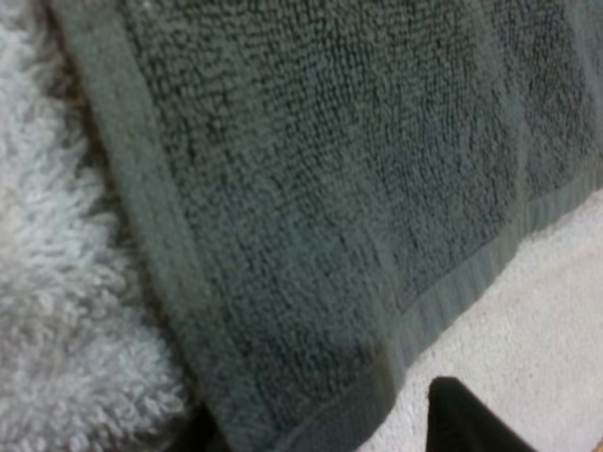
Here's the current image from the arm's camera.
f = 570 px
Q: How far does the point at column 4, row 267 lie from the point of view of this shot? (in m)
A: 0.081 meters or so.
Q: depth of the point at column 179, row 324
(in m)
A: Maybe 0.086 meters.
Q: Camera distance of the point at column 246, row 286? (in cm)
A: Estimated at 9.1 centimeters.
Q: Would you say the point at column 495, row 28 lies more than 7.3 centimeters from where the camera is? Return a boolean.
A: True
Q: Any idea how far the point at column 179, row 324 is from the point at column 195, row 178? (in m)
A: 0.022 meters
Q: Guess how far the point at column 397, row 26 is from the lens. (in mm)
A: Roughly 114 millimeters from the viewpoint.
